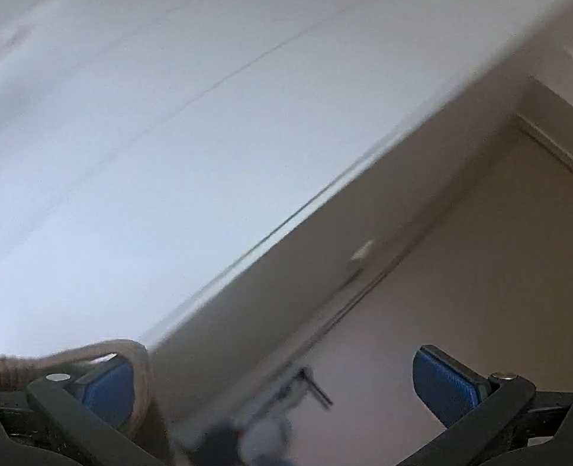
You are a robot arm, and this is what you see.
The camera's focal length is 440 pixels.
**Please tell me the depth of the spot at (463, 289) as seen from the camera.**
1264 mm

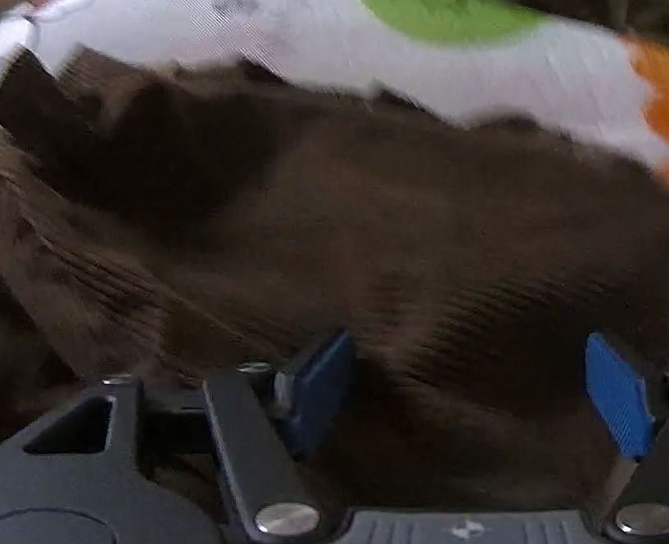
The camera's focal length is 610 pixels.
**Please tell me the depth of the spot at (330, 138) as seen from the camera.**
193 mm

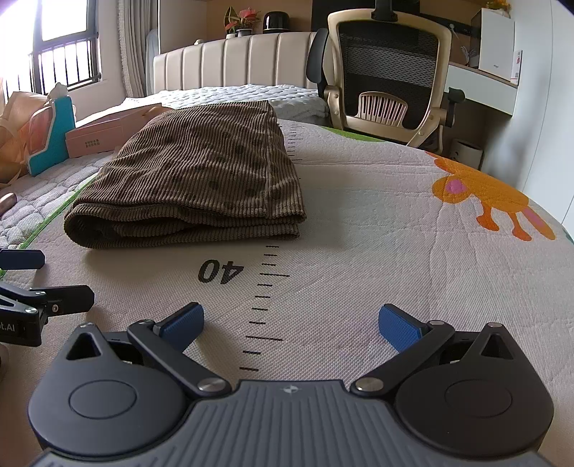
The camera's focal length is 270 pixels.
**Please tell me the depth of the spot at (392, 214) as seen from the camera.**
211 mm

